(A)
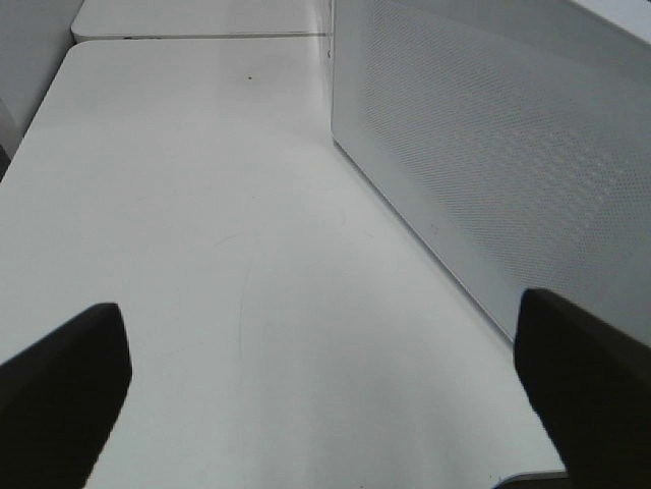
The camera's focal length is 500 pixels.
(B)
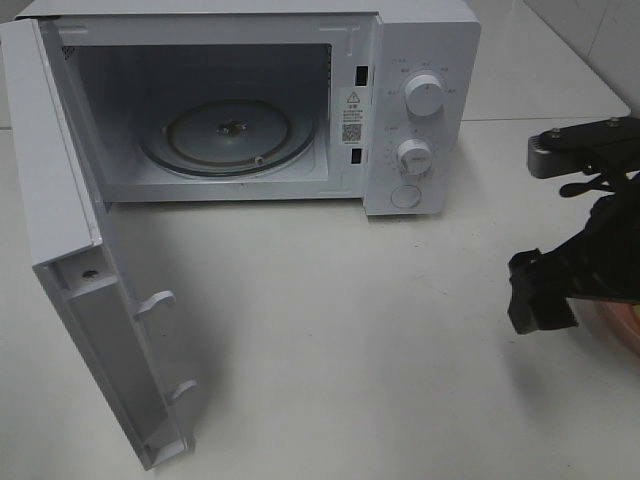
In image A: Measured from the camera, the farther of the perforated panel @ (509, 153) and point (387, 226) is point (387, 226).
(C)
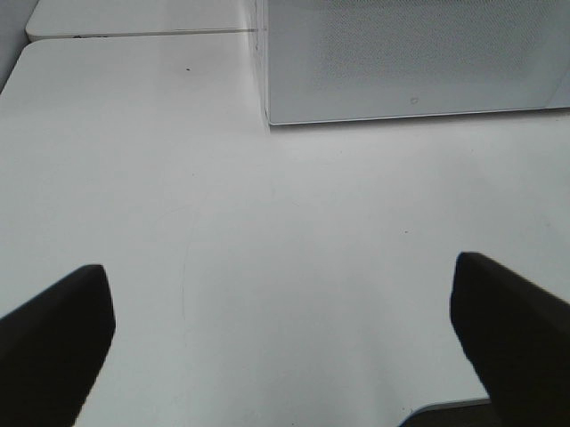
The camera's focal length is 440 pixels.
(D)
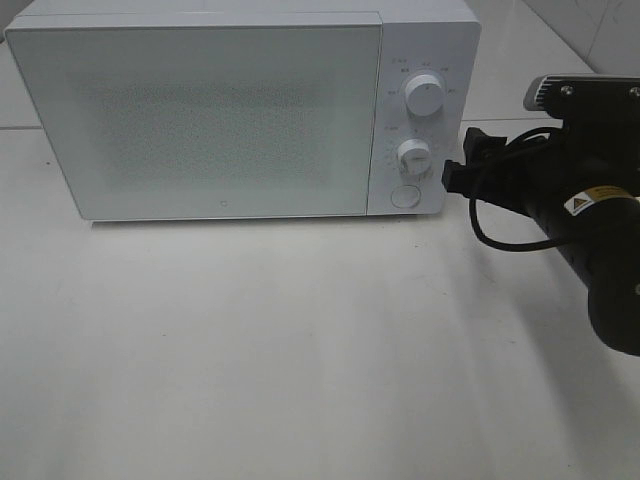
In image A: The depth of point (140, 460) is 34.9 centimeters.
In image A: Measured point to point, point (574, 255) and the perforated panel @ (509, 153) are 7.5 centimeters apart.
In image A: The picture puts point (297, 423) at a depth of 36.6 centimeters.
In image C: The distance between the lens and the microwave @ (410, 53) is 48.8 centimeters.
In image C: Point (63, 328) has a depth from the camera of 9.7 centimeters.
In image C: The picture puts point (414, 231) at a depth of 46.0 centimeters.
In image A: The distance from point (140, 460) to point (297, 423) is 11.0 centimeters.
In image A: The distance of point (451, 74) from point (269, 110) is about 30.0 centimeters.
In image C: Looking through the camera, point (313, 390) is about 35.6 centimeters away.
